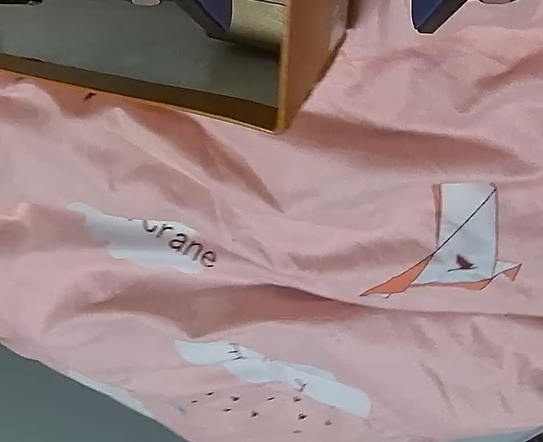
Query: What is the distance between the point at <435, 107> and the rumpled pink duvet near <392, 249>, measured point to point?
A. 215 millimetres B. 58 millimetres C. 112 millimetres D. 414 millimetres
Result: C
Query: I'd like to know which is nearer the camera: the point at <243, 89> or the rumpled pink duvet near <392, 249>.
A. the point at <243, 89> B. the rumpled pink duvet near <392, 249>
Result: A
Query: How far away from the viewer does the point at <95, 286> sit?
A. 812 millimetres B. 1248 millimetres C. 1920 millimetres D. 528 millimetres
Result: D
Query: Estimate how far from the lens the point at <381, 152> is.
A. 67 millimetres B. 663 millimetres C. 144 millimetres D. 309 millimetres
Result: D
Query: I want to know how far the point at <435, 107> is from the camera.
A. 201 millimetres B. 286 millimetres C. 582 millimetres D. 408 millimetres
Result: B
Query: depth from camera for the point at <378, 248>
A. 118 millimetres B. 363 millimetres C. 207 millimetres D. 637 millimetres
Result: B
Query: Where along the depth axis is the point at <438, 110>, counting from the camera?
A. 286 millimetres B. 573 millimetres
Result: A
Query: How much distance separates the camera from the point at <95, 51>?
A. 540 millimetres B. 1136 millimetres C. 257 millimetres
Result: C
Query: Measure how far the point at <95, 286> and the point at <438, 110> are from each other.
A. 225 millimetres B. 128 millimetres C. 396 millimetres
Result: C
